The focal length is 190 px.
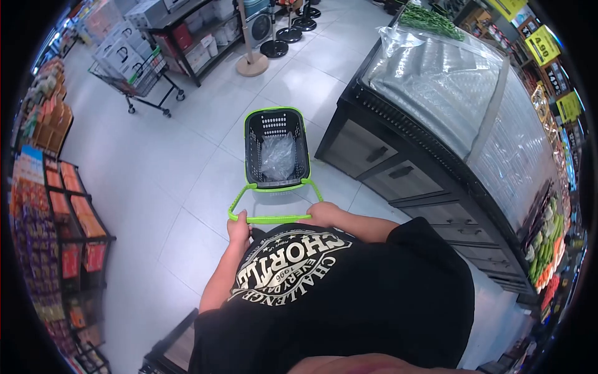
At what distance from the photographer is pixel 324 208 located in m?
0.576

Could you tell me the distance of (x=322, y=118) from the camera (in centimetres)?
151.6

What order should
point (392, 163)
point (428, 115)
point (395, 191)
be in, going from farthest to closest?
point (395, 191)
point (392, 163)
point (428, 115)

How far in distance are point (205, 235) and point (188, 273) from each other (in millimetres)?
405

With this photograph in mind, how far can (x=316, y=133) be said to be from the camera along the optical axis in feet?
5.018

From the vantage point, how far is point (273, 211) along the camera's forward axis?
4.721 feet

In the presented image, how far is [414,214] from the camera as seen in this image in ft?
4.297

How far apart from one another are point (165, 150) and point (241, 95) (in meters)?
0.842

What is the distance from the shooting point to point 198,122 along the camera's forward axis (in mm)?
1469

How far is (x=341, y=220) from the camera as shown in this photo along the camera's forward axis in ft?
1.704

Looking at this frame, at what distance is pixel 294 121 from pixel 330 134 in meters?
0.313

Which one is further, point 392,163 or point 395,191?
point 395,191

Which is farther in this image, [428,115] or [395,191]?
[395,191]

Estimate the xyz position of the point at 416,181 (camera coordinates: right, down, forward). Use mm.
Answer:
(641, -21, 929)

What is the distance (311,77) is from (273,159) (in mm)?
960

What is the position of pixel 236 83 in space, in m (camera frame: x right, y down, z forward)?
(-0.606, -0.948, 1.554)

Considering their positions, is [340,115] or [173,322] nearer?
[340,115]

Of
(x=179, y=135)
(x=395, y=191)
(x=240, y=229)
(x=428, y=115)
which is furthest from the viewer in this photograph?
(x=179, y=135)

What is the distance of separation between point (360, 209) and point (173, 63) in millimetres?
2090

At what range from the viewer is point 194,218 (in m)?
1.377

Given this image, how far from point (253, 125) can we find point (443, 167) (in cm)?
110.0

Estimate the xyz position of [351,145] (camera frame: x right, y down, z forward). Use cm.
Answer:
(28.4, -22.3, 103.6)

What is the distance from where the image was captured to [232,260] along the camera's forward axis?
1.519 feet
